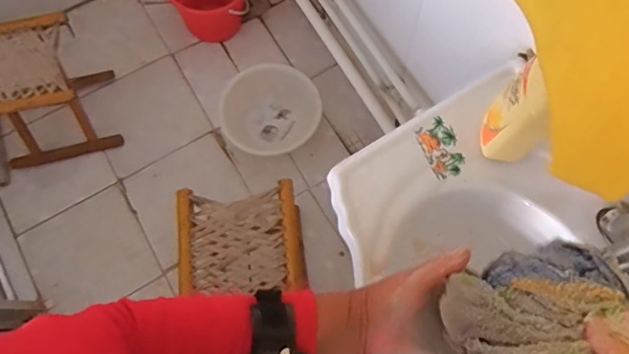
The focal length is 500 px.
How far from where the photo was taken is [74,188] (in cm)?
148.7

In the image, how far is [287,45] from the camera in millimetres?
1665

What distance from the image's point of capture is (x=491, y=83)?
2.153 ft

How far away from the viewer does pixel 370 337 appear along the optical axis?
0.434m

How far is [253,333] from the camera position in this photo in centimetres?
39.9

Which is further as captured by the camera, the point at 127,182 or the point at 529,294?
the point at 127,182

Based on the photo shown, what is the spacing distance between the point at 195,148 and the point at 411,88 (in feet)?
2.267

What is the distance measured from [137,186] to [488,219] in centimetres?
109.8

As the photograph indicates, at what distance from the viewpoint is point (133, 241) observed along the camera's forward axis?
142.1cm

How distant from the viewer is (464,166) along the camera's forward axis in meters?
0.653

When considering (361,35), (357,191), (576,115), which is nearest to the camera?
(576,115)

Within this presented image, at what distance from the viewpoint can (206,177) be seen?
1510 millimetres

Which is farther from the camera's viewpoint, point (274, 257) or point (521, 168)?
point (274, 257)

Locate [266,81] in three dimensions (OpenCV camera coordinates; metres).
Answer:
(-0.144, -0.288, 1.500)

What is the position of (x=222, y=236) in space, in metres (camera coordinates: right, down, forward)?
(-0.197, 0.128, 1.082)

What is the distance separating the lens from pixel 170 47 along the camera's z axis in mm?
1616

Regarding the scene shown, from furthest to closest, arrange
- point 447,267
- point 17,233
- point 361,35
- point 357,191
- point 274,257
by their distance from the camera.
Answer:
1. point 17,233
2. point 361,35
3. point 274,257
4. point 357,191
5. point 447,267

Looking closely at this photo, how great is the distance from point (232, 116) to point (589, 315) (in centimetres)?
130.1

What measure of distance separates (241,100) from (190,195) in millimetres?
498

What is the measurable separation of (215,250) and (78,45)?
0.950 m

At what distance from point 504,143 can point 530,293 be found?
0.281 metres

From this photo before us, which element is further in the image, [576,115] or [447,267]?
[447,267]

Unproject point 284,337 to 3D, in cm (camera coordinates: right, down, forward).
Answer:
(-2.3, 12.7, 39.9)
